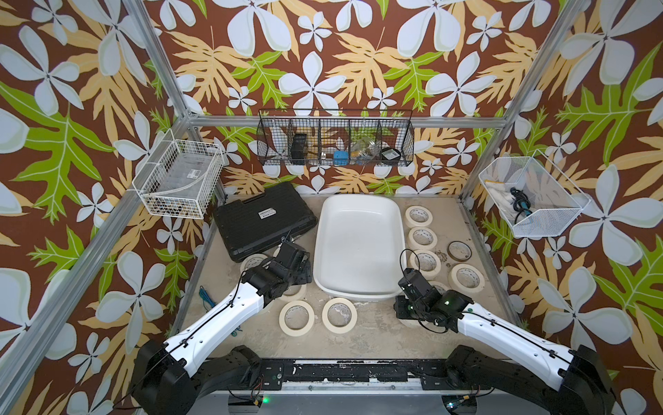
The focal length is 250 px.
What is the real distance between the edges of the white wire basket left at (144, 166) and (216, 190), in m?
0.203
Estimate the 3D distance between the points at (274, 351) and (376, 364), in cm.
32.1
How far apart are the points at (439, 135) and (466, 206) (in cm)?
42.9
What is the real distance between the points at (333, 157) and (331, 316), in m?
0.581
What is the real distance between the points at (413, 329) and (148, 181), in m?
0.928
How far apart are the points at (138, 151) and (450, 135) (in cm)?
108.3
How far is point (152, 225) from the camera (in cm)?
78.0
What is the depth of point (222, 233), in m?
1.039
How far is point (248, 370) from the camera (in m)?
0.639
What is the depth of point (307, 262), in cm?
75.4
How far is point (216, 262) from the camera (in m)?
1.002
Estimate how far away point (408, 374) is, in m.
0.755
